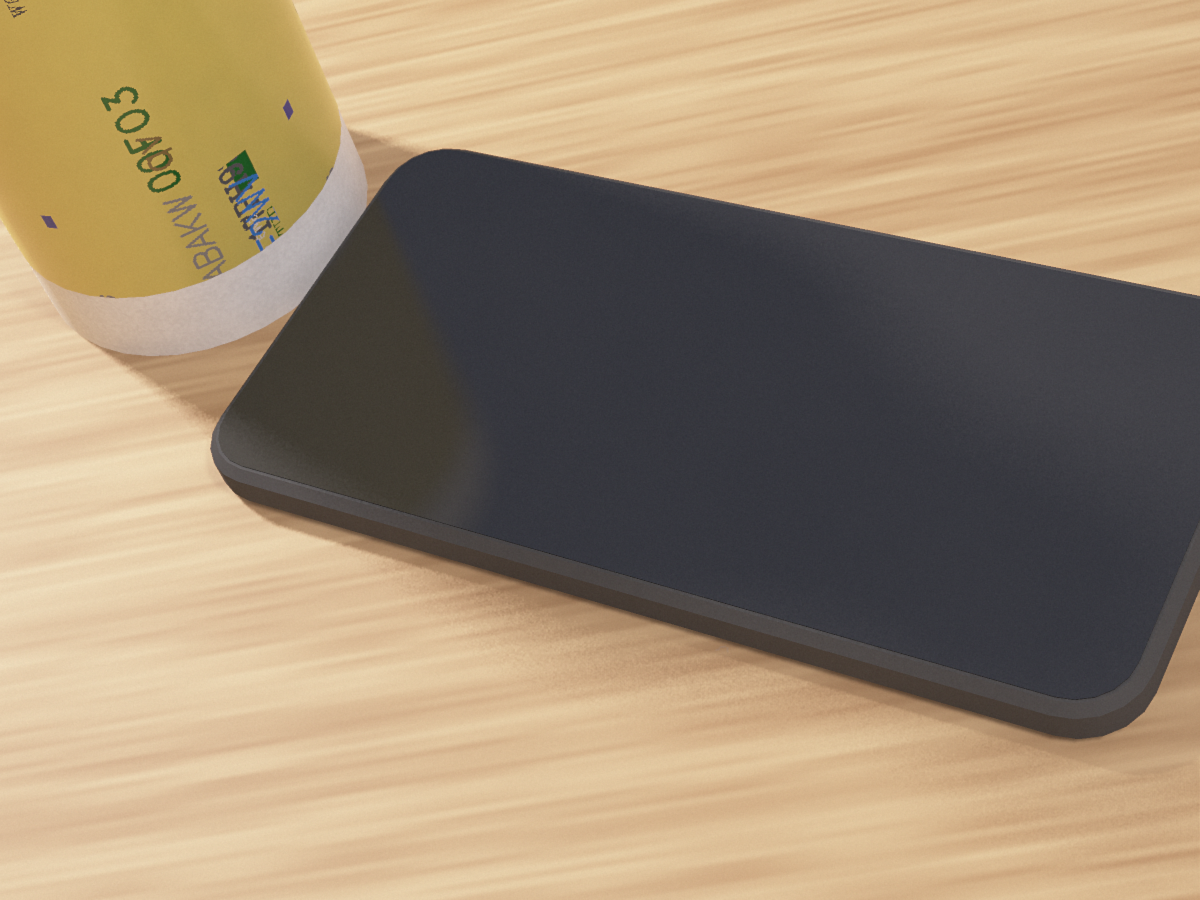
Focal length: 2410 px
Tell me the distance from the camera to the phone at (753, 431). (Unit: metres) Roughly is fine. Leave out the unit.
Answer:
0.36
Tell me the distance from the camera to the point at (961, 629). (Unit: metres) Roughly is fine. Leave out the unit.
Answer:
0.33
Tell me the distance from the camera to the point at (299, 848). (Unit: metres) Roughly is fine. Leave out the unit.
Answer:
0.34
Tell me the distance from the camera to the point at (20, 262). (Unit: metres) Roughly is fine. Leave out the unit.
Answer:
0.43
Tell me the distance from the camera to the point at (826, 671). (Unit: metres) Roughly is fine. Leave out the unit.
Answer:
0.34
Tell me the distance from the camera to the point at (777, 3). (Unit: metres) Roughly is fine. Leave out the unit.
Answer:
0.43
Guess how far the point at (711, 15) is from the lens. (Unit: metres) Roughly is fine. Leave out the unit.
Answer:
0.43
